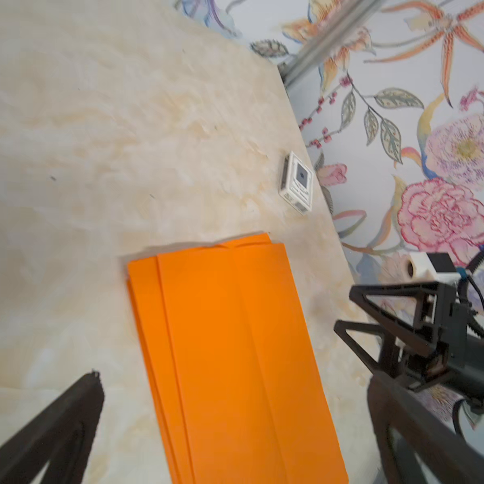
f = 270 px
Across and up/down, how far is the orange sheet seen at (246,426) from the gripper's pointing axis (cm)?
Shift 1.0 cm to the right and 19.2 cm down.

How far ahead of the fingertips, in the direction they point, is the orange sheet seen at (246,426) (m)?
Around 0.099 m to go.

